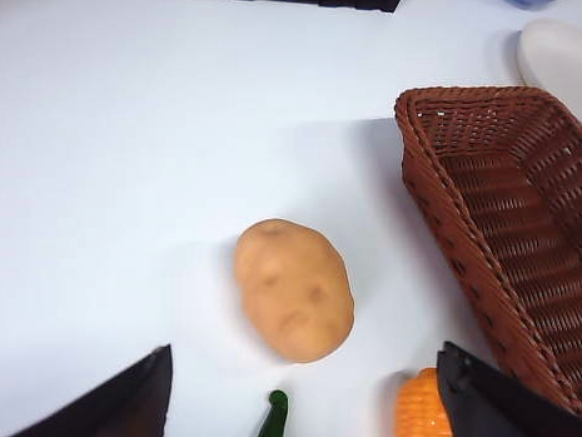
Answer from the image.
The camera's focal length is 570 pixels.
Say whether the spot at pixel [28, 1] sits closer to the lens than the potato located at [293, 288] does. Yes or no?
No
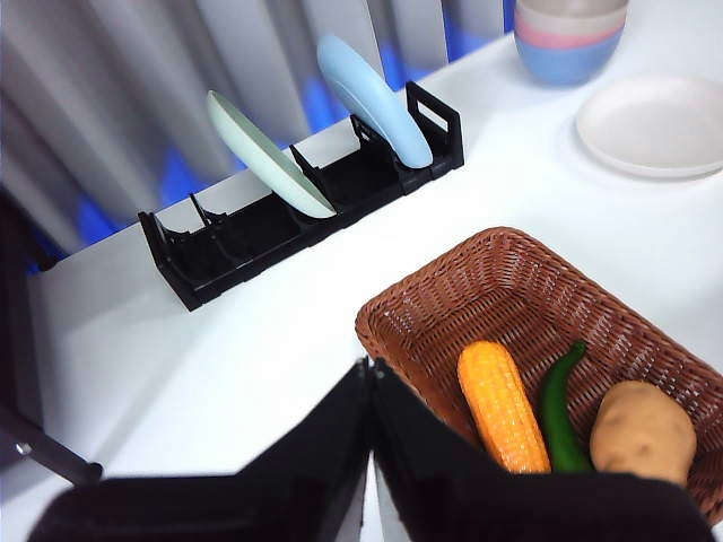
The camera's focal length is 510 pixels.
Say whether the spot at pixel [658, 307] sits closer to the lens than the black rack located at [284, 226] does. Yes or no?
Yes
